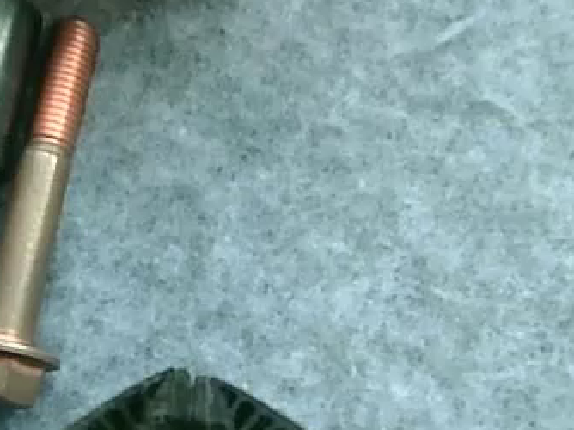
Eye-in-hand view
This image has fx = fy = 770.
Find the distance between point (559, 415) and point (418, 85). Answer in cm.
7.0

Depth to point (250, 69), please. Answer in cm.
16.0

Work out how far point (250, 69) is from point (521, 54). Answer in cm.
5.7

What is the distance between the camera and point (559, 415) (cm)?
14.6

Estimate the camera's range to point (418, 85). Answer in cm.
16.2

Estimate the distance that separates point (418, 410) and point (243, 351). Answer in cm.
3.4

